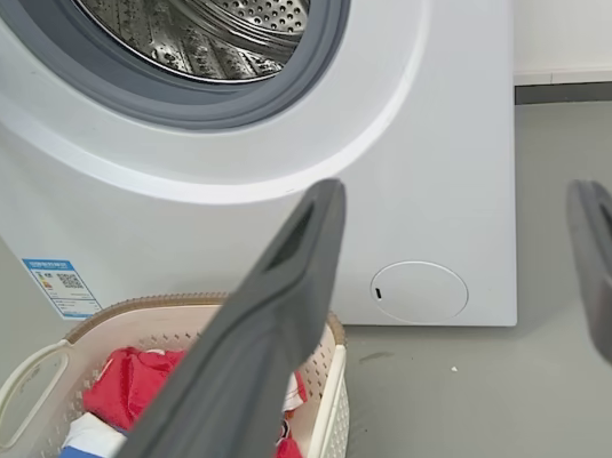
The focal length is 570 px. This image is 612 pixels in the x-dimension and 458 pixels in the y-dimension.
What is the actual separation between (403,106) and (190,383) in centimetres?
44.2

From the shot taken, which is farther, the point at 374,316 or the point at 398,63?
the point at 374,316

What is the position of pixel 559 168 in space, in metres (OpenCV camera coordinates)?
(0.425, -0.100, 0.895)

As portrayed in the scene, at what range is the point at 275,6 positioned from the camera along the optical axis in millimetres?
871

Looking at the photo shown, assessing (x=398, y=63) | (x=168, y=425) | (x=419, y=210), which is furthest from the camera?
(x=419, y=210)

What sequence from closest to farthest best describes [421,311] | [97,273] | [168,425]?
[168,425]
[421,311]
[97,273]

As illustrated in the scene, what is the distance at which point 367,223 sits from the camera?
0.60m

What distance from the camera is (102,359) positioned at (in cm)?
67.2

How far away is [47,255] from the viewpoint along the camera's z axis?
77.0 cm

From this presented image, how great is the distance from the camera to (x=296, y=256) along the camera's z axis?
9.2cm

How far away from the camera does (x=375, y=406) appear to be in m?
0.67

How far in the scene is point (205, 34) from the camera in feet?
2.90

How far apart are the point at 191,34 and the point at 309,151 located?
40.6 centimetres

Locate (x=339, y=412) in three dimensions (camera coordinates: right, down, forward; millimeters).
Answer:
(30, 161, 525)

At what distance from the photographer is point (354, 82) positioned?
51.0cm

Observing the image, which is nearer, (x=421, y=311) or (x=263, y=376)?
(x=263, y=376)

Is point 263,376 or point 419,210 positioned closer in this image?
point 263,376

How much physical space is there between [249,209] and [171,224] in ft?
0.32

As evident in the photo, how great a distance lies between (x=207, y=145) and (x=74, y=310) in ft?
1.17

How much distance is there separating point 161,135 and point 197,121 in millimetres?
47

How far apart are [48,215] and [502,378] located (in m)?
0.55

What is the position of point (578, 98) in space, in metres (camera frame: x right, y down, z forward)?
(0.531, -0.257, 1.020)

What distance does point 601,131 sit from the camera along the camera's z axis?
94.4 centimetres
